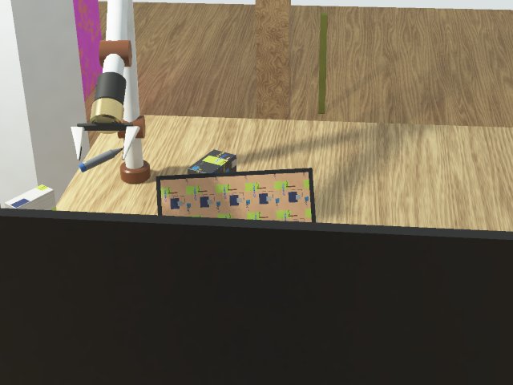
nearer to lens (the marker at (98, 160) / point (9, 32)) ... the marker at (98, 160)
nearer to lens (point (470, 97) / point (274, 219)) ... point (274, 219)
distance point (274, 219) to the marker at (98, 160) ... 0.4 m
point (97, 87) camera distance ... 1.8 m
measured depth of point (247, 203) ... 1.9 m
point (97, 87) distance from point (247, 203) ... 0.4 m
